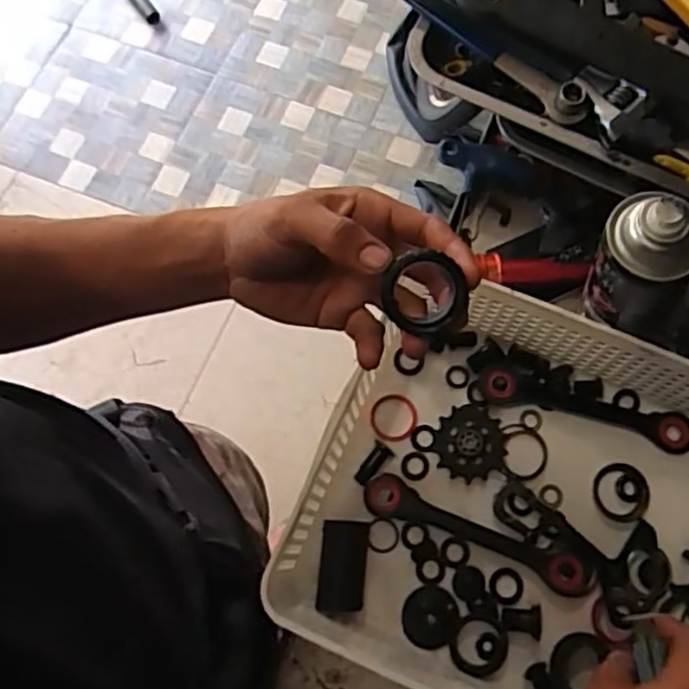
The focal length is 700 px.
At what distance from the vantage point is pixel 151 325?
4.950 feet

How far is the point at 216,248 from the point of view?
1.344 feet

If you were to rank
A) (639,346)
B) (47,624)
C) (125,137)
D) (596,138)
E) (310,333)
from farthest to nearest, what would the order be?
(125,137), (310,333), (596,138), (639,346), (47,624)

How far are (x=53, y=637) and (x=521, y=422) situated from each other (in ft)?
1.103

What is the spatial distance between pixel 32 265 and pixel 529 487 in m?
0.357

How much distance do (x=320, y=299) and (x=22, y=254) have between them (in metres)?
0.173

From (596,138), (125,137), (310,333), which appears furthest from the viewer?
(125,137)

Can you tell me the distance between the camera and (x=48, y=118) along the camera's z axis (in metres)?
1.679

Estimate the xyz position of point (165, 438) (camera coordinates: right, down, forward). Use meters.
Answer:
(-0.135, 0.071, 0.564)

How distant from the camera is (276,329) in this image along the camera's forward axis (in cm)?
148.6

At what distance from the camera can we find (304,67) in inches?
66.07

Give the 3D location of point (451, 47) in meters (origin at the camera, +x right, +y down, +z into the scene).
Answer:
(0.091, -0.252, 0.567)

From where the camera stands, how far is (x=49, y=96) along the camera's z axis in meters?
1.704

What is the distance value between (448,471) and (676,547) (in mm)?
173

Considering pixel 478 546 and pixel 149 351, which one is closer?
pixel 478 546

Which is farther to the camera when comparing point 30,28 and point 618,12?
point 30,28

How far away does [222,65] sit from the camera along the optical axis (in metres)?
1.687

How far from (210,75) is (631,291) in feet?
4.874

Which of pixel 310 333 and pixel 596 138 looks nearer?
pixel 596 138

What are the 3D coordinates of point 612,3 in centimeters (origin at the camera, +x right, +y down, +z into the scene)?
(22.7, -29.0, 55.1)

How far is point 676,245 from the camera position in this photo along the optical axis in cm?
39.5

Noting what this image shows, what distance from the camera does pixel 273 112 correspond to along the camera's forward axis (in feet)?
5.388

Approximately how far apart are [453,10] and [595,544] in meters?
0.415
